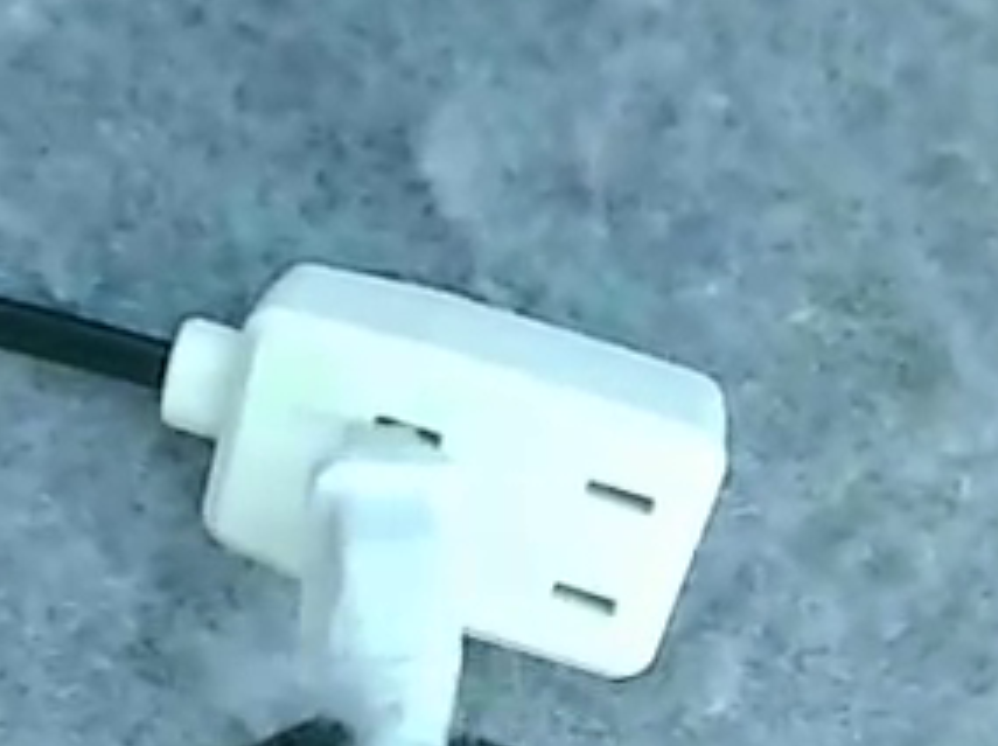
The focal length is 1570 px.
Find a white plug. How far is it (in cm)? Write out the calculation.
Pixel: (583, 443)
Edge pixels: (169, 372), (700, 540)
Span in the image = √((700 − 169)² + (540 − 372)²) = 557 px
Physical span ≈ 5.5 cm
Depth = focal length × physical span ÷ span in the image = 1570 × 5.5 ÷ 557 = 15.5 cm
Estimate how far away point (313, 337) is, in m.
0.15
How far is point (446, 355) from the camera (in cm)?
14.8
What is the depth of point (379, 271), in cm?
15.8
